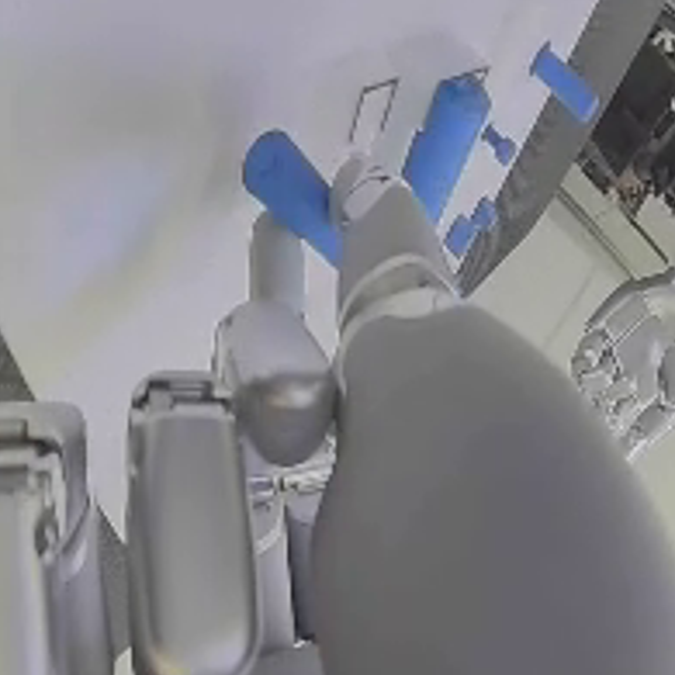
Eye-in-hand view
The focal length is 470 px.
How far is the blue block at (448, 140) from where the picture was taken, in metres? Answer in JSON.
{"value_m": 0.171}
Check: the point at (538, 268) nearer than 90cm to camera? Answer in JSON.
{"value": false}
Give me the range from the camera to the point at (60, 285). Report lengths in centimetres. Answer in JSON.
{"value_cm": 11.4}
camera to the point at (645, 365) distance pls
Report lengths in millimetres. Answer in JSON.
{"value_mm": 343}
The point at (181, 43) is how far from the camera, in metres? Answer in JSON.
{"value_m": 0.098}
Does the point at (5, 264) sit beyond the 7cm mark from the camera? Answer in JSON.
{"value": true}
